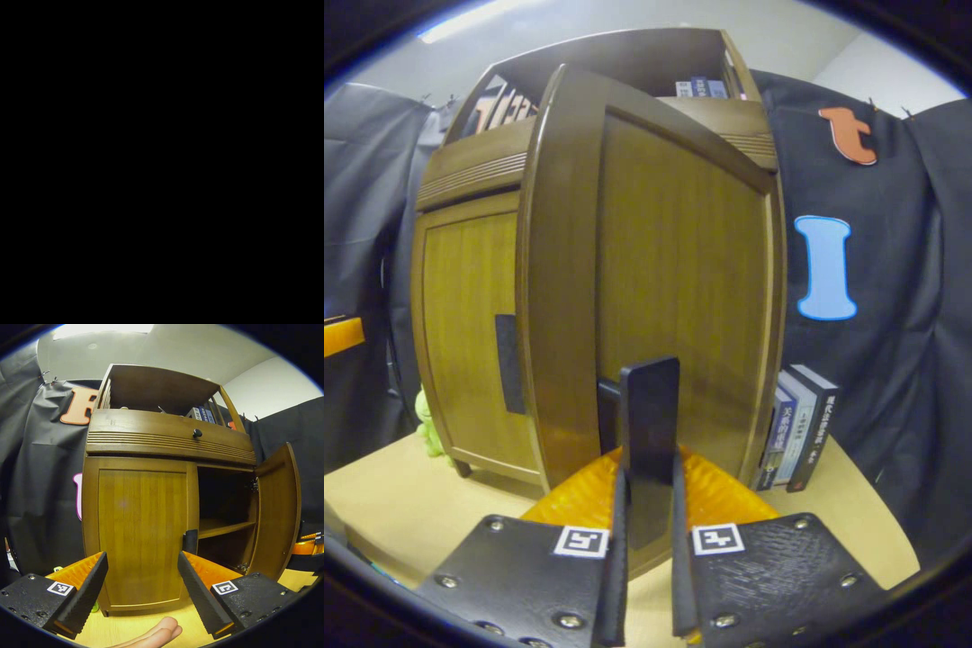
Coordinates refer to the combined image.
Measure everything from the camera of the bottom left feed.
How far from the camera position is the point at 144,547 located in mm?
288

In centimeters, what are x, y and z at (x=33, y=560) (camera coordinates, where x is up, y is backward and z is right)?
(-38.0, -34.9, -54.5)

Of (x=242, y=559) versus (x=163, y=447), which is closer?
(x=163, y=447)

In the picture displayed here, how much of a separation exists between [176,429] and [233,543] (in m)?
0.55

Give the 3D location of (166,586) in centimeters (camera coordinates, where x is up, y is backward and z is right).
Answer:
(-29.7, -29.2, 2.4)

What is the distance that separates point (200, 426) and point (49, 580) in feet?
1.54

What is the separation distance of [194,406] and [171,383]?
0.778 feet

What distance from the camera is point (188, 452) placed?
13.58 inches

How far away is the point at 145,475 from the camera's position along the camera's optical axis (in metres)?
0.31

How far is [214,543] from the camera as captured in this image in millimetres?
658

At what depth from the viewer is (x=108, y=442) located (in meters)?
0.28

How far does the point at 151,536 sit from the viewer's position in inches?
11.68

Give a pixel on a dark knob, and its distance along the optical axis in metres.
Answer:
[197,433], 0.347 metres

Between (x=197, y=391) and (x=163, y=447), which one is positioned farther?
(x=197, y=391)

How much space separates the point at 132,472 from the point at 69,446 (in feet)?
1.60

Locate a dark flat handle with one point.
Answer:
(190, 541)

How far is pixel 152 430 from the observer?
1.073 feet

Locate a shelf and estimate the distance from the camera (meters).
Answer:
(222, 526), 0.434 meters

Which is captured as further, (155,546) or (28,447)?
(28,447)

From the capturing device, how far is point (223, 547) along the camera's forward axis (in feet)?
1.91

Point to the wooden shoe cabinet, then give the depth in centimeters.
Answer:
(170, 436), 33.9 centimeters
